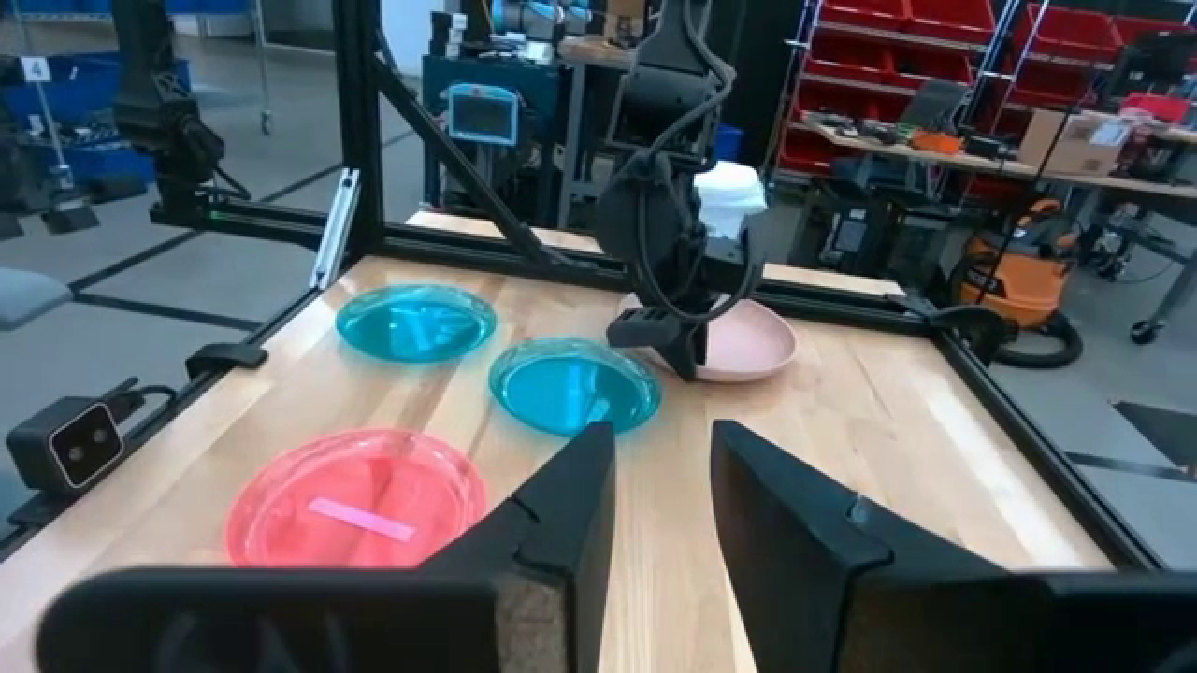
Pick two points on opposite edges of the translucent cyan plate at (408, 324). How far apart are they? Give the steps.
Physical size ≈ 15.1 cm
Edge pixels: (337, 323), (494, 323)
Size in the image = 494 - 337 = 157 px
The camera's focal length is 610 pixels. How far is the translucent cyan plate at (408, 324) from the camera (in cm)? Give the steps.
Distance from the camera = focal length * physical size / size in the image = 610 * 15.1 / 157 = 58.7 cm
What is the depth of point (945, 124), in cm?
328.5
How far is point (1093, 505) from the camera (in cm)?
47.7
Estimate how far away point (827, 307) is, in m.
0.749
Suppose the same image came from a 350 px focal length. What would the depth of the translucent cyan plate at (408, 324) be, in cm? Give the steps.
Distance from the camera = focal length * physical size / size in the image = 350 * 15.1 / 157 = 33.7 cm
